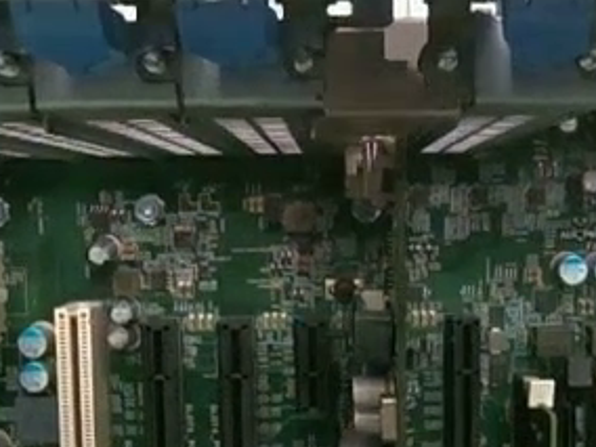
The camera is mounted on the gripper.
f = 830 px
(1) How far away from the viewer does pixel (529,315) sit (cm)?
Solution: 22 centimeters
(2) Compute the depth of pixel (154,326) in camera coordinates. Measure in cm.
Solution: 22 centimeters
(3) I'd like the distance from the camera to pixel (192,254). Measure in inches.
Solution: 9 inches
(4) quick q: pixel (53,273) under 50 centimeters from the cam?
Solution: Yes
